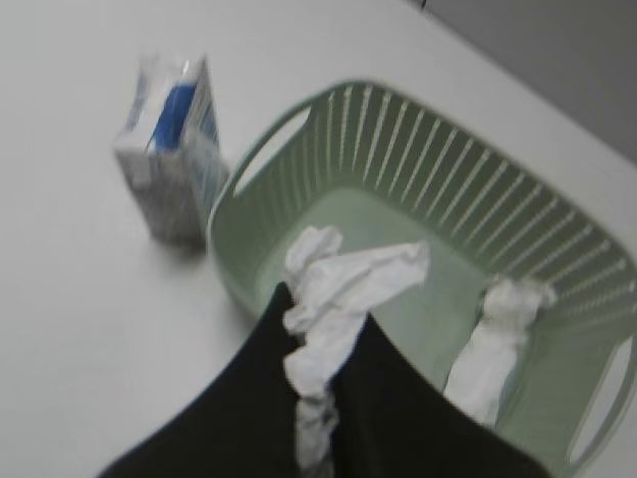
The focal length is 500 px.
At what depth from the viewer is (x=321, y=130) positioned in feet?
1.006

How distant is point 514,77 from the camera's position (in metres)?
0.420

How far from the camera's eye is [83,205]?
34.9 centimetres

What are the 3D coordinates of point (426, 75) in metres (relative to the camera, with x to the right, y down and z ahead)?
(0.091, -0.137, 0.416)

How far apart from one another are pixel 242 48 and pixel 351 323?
0.367 m

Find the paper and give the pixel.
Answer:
(343,284)

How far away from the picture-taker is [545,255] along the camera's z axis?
11.91 inches

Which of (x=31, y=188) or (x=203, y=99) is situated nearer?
(x=203, y=99)

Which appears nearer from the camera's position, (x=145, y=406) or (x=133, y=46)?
(x=145, y=406)

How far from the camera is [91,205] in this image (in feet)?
1.145

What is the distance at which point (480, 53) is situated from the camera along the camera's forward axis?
0.428m

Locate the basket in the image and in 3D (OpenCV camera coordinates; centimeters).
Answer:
[452,200], at (8.7, -2.5, 32.7)

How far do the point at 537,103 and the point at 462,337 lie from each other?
0.216 m

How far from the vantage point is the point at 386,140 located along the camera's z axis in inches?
12.57

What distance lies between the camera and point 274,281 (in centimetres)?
32.7

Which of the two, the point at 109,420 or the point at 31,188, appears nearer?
the point at 109,420

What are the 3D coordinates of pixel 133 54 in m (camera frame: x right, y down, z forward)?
(-0.150, -0.149, 0.403)

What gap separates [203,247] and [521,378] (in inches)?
8.66

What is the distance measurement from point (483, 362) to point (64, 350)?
0.830 ft
